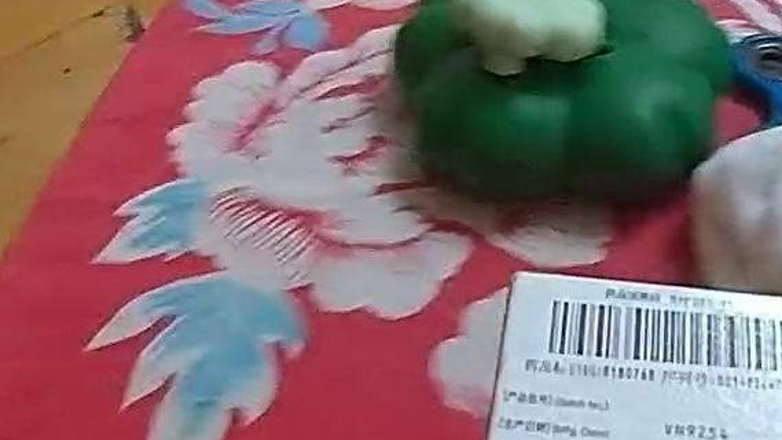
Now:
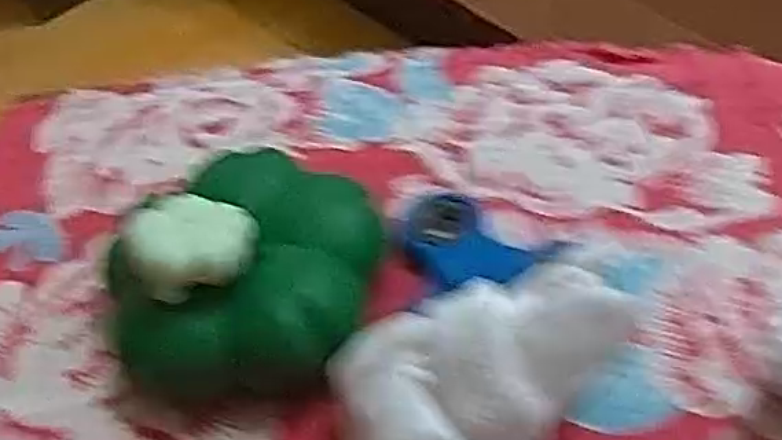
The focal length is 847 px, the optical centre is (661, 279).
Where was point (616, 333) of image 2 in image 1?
out of view
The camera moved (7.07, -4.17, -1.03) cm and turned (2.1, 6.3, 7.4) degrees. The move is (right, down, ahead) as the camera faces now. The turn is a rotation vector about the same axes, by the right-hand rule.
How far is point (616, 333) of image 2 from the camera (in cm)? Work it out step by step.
Same point in image 1: out of view, so can't triangulate
Depth by eye ≈ 21.0 cm
